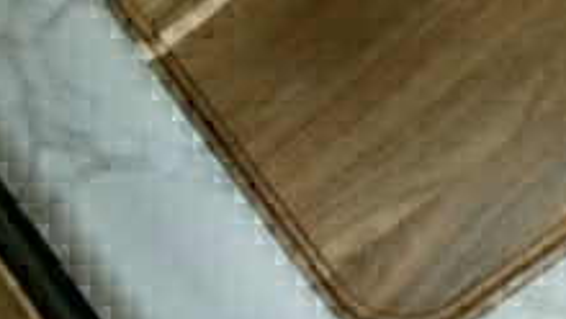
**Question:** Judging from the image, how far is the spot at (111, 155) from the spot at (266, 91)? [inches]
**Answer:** 4.1 inches

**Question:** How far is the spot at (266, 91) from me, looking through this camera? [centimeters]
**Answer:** 44.9 centimeters

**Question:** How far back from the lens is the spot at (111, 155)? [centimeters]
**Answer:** 48.1 centimeters

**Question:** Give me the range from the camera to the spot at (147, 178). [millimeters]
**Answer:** 476 millimeters

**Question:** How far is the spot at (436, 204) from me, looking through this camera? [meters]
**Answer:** 0.426 meters

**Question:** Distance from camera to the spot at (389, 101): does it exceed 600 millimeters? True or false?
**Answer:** false

